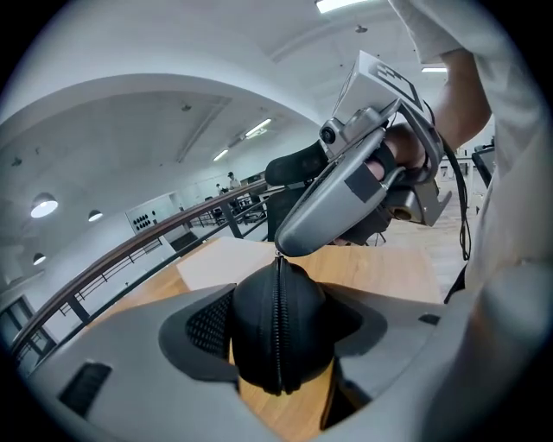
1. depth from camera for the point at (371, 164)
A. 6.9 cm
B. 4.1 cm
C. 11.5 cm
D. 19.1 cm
A
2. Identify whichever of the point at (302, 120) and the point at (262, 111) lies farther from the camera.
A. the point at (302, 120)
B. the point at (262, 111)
B
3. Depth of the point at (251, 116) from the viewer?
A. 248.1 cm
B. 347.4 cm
B
